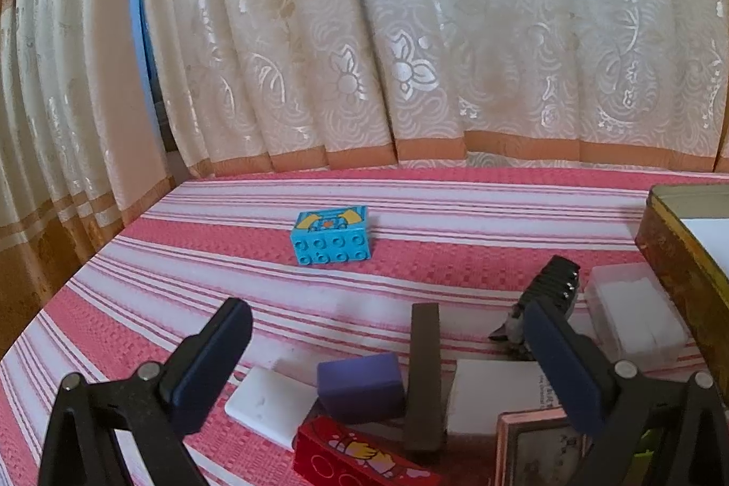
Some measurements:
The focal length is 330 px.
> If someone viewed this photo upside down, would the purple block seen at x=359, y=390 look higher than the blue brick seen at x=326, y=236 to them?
Yes.
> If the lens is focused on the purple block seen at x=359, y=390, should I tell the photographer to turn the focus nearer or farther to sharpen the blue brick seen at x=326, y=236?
Farther.
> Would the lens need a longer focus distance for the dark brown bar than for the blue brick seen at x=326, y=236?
No.
